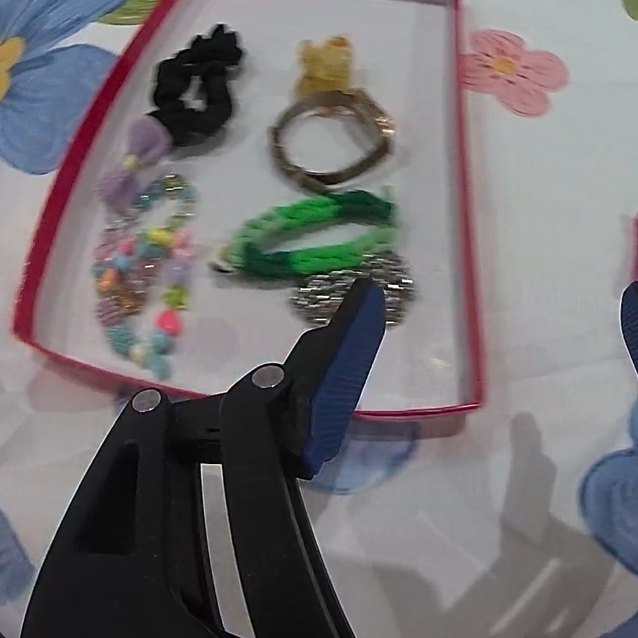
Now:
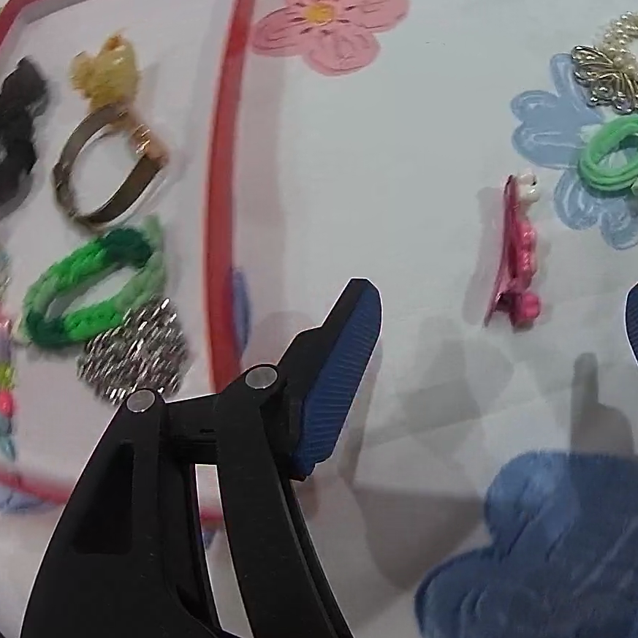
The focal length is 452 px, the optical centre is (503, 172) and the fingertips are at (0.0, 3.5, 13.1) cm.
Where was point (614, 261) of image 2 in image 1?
out of view
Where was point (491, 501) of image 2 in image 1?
[632, 418]
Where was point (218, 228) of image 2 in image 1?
[464, 206]
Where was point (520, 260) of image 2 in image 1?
out of view
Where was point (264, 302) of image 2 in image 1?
[485, 268]
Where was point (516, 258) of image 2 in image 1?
out of view
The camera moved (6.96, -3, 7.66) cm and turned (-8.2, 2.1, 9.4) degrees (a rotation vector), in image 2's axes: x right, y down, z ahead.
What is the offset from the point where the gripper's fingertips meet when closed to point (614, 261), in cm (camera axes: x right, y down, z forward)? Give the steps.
In image 1: out of view, so can't triangulate
Estimated depth ≈ 18.0 cm
Right of the camera ≈ 4.6 cm
Down from the camera ≈ 3.7 cm
Offset = (right, down, depth) − fingertips = (4.6, 3.7, 18.0) − (0.0, 3.5, 13.1) = (4.6, 0.2, 4.9) cm
Between the fingers? no
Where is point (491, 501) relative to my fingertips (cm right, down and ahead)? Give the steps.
In image 1: (632, 418)
Lens distortion: too large to triangulate
Estimated depth ≈ 11.3 cm
Right of the camera ≈ -0.4 cm
Down from the camera ≈ 10.2 cm
Offset = (right, down, depth) − fingertips = (-0.4, 10.2, 11.3) − (0.0, 3.5, 13.1) = (-0.4, 6.7, -1.8) cm
Between the fingers? no
